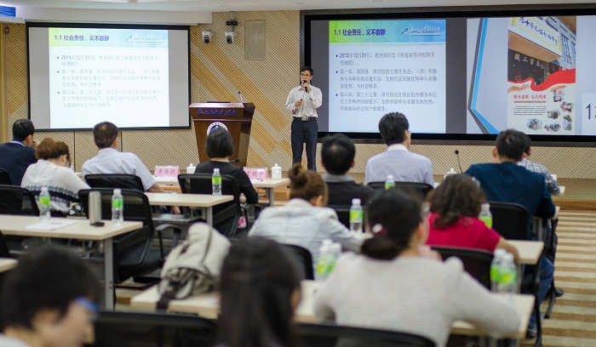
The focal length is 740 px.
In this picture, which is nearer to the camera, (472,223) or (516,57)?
(472,223)

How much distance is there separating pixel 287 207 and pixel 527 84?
28.0 ft

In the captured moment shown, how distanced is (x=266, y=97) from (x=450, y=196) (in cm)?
921

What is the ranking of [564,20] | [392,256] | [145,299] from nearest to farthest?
1. [392,256]
2. [145,299]
3. [564,20]

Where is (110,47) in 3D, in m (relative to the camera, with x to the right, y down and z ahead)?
(-2.95, -1.99, 11.67)

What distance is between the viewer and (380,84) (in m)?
11.4

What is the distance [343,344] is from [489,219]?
213 centimetres

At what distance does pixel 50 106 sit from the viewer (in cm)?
1157

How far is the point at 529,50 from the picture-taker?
10.9 metres

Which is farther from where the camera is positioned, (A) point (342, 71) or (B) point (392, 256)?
(A) point (342, 71)

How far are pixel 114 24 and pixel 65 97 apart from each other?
137cm

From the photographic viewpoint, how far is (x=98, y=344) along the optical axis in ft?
6.75

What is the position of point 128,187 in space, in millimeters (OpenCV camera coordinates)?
(-1249, 103, 5465)

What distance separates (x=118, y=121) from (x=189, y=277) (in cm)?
957

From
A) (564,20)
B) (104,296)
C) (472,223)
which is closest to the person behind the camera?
(472,223)

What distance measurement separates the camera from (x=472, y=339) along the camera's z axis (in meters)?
2.90

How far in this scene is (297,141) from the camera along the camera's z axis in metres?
10.5

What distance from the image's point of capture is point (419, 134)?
11.4m

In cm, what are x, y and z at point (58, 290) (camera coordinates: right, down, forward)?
(-45, 22, 141)

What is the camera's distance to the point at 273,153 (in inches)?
483

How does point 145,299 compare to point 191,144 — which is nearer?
point 145,299

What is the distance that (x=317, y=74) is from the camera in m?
11.6

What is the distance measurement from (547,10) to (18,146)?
7797 mm
